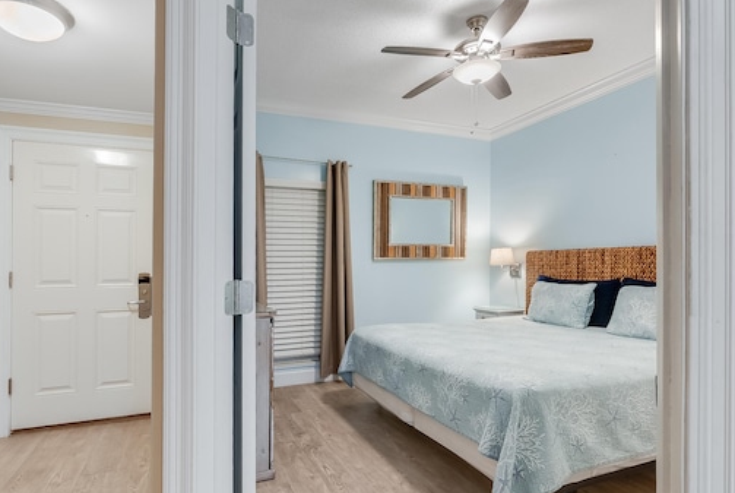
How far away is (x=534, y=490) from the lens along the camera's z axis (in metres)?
1.64

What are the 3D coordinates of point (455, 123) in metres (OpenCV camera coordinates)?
(0.92, -1.31, 4.53)

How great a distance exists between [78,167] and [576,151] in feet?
13.6

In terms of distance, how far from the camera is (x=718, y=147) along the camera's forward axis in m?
0.46

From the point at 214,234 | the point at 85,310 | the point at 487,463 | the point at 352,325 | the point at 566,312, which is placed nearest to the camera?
the point at 214,234

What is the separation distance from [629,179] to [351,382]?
276 centimetres

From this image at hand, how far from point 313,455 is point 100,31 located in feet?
8.46

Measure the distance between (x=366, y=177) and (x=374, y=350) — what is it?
6.47 feet

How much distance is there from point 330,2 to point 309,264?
2.27 meters

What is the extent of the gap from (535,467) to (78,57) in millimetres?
2990

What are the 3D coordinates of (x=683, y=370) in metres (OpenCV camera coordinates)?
(0.36, 0.14, 0.50)

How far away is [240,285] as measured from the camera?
1.09 meters

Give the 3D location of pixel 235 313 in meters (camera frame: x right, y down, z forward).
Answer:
(-0.36, 0.18, 1.08)

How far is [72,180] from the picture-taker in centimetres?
282

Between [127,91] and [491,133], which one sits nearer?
[127,91]

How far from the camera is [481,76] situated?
2.60m

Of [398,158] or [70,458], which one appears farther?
[398,158]

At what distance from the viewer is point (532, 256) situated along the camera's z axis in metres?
4.27

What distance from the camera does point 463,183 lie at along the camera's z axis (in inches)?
188

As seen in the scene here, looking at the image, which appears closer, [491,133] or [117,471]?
[117,471]

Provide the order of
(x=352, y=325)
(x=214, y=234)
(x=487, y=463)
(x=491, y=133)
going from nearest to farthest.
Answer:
1. (x=214, y=234)
2. (x=487, y=463)
3. (x=352, y=325)
4. (x=491, y=133)

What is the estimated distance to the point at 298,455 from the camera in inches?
96.9

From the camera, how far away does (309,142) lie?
4020 millimetres
